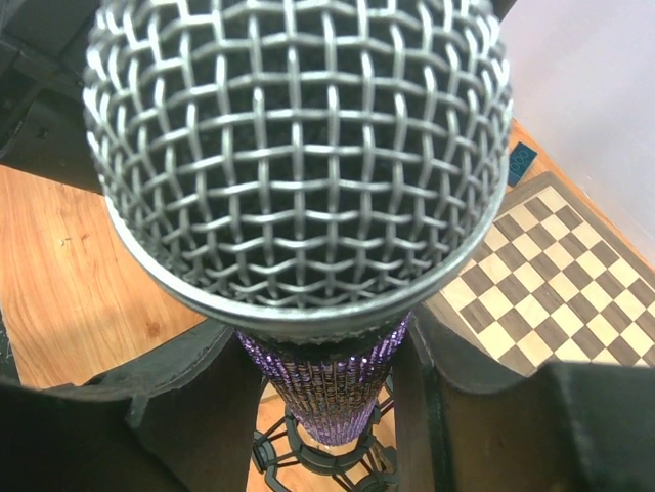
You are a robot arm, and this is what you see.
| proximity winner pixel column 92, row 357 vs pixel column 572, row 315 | Pixel column 92, row 357. |
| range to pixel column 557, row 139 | 0.623 m. |
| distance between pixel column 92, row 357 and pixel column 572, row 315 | 0.500 m. |
